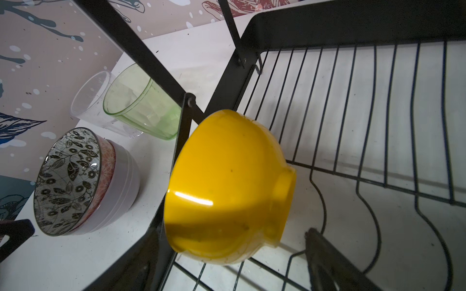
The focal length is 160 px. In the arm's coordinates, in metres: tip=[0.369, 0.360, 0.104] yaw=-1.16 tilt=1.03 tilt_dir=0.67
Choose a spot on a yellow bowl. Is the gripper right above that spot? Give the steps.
Yellow bowl: pixel (228, 199)
Spot straight below the gripper: (230, 236)
Gap right in the picture ≈ 0.006 m
Gap up in the picture ≈ 0.016 m
Picture right, in the arm's axes = (cos(yaw), sin(yaw)) = (cos(-1.16), sin(-1.16)) = (0.399, -0.917)
Picture up, in the arm's axes = (-sin(yaw), cos(yaw)) = (0.917, 0.399)
Move = gap right · picture right + gap up · picture up = 0.006 · (0.399, -0.917) + 0.016 · (0.917, 0.399) = (0.017, 0.001) m
New position = tip + move = (0.369, 0.360) + (0.017, 0.001) = (0.386, 0.361) m
Distance to move = √(0.017² + 0.001²) = 0.017 m
Lined up (within 0.02 m)? 0.017 < 0.02, so yes
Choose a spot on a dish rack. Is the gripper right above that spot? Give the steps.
Dish rack: pixel (347, 74)
Spot straight below the gripper: (230, 236)
Gap right in the picture ≈ 0.112 m
Gap up in the picture ≈ 0.147 m
Picture right, in the arm's axes = (cos(yaw), sin(yaw)) = (cos(-1.16), sin(-1.16)) = (0.399, -0.917)
Picture up, in the arm's axes = (-sin(yaw), cos(yaw)) = (0.917, 0.399)
Move = gap right · picture right + gap up · picture up = 0.112 · (0.399, -0.917) + 0.147 · (0.917, 0.399) = (0.179, -0.044) m
New position = tip + move = (0.369, 0.360) + (0.179, -0.044) = (0.548, 0.316) m
Distance to move = √(0.179² + (-0.044)²) = 0.184 m
Lined up (within 0.02 m)? 0.184 ≥ 0.02, so no
